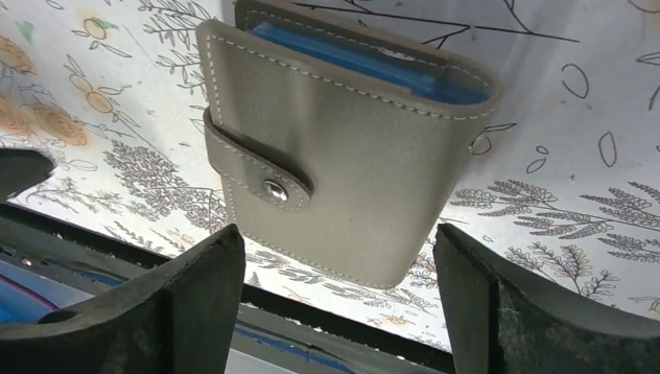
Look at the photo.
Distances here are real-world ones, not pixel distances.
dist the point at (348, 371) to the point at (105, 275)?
around 220 mm
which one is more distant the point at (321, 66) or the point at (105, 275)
the point at (105, 275)
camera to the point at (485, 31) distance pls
around 106 mm
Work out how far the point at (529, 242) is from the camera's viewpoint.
around 160 mm
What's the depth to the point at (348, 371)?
around 348 mm
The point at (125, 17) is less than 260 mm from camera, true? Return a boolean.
true
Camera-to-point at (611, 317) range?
around 72 mm
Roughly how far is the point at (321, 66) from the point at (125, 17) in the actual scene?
around 77 mm
